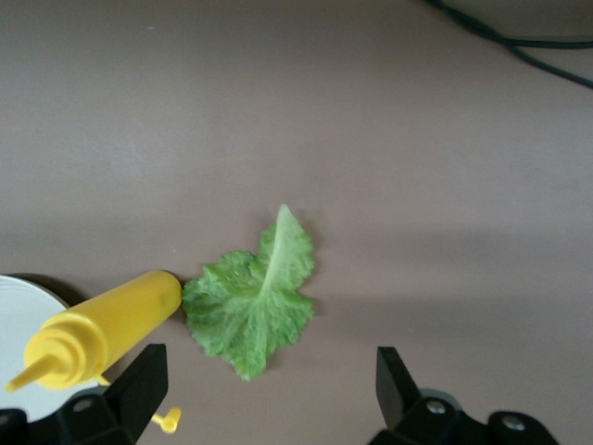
Prompt: Would a rightward sideways sweep of the gripper, in the camera's view, be the direction that could clip the bottle at pixel (89, 336)?
Response: no

Prompt: If a divider were set up midway between the lettuce leaf and the bottle at pixel (89, 336), which compartment would the lettuce leaf end up in, from the camera's view: right or left?
Response: right

Prompt: If depth is the z coordinate along the optical axis, pointing away from the lens, is the depth of the lettuce leaf higher than that of the bottle at pixel (89, 336)?
Response: yes

